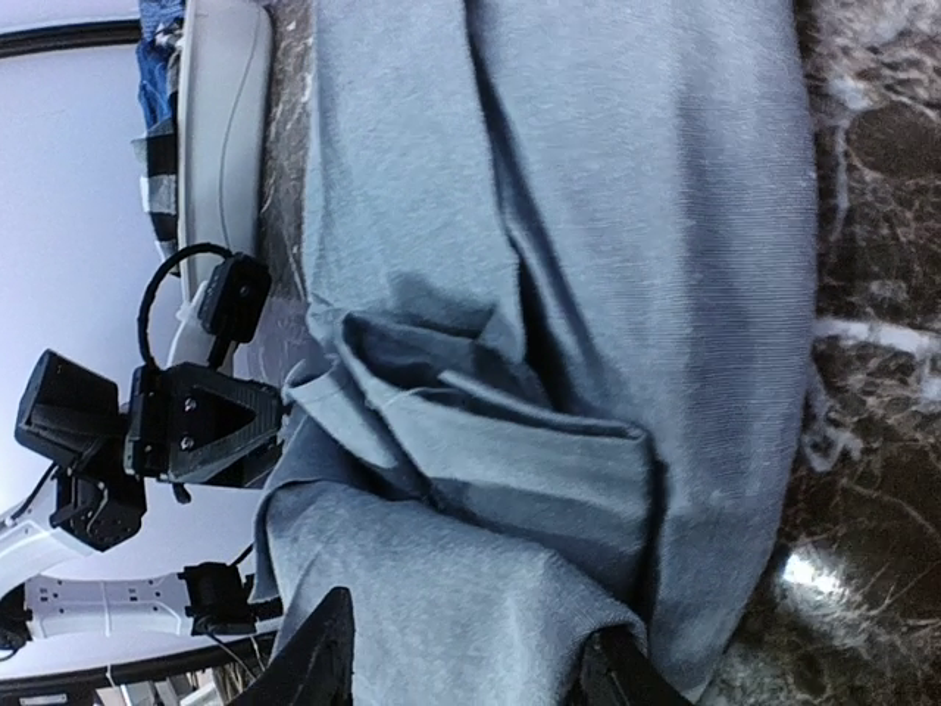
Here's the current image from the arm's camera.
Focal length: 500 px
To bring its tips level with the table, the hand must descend 43 millimetres.
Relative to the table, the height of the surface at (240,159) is 23 millimetres.
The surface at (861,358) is 0 millimetres above the table.
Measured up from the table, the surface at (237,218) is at 24 millimetres.
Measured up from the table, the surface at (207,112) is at 56 millimetres.
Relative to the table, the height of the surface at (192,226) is 68 millimetres.
